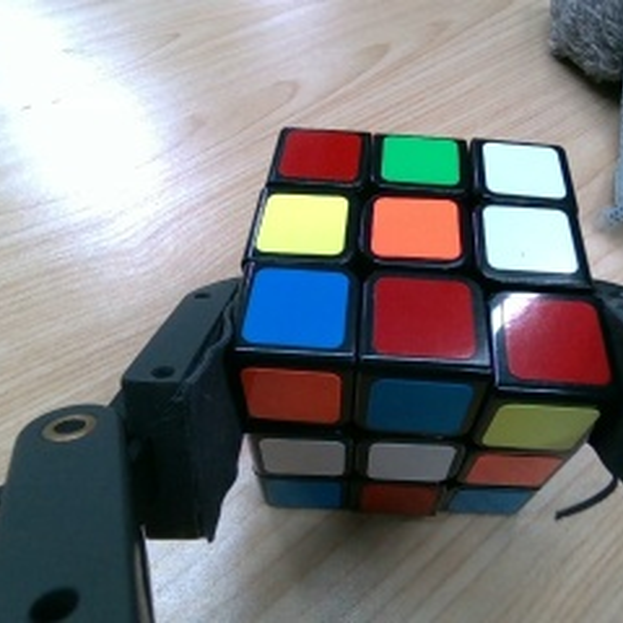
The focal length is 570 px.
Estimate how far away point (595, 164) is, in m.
0.199
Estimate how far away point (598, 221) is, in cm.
18.1
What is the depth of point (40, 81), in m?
0.221
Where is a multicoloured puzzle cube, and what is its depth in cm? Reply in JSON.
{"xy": [421, 279], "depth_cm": 8.4}
